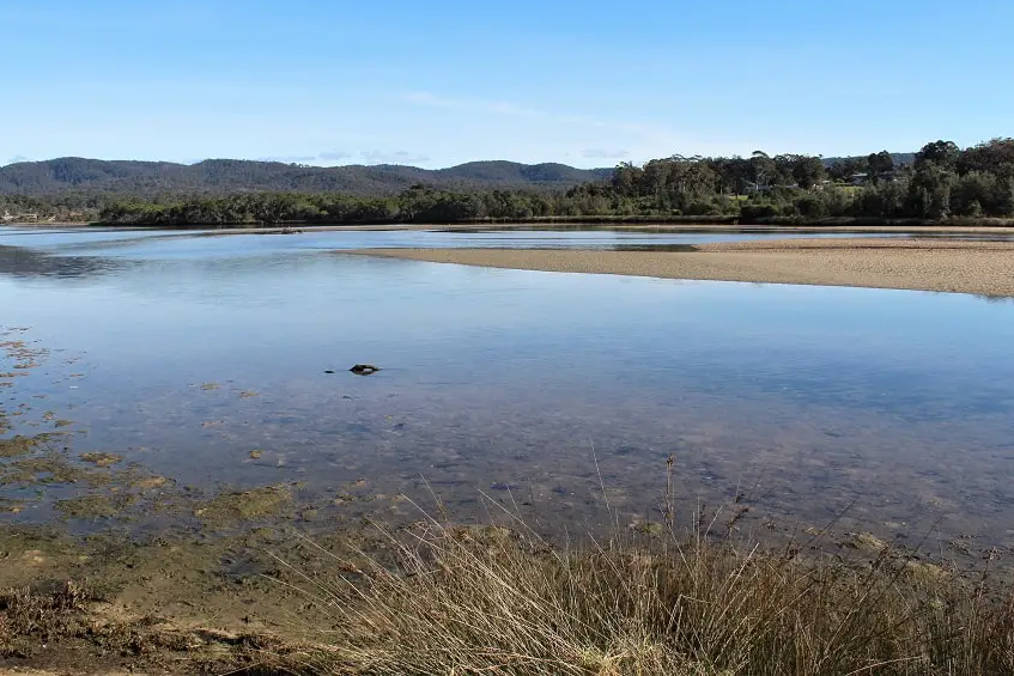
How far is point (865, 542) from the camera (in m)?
6.602
